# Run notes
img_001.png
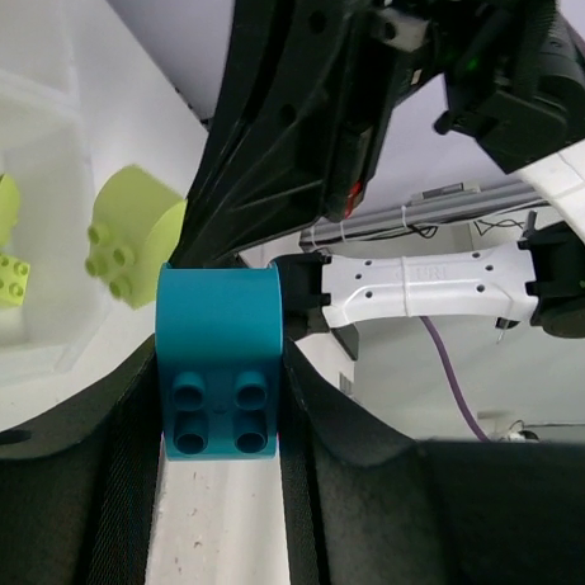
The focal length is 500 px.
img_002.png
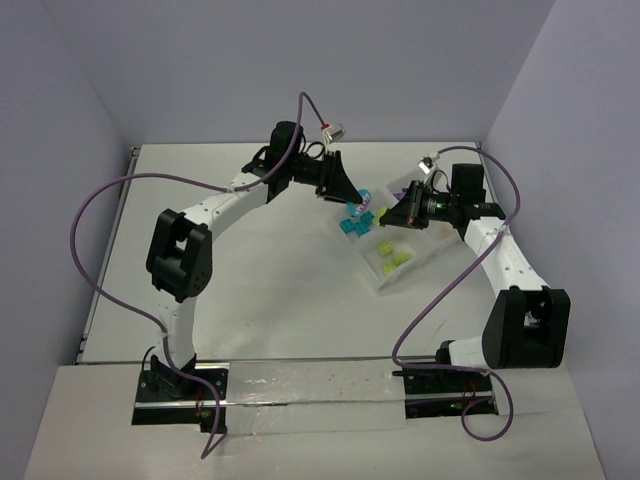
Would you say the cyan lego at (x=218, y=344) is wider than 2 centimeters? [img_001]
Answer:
Yes.
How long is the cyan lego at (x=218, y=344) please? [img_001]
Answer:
5.0 centimeters.
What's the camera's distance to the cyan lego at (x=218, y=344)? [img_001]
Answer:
12.1 centimeters.
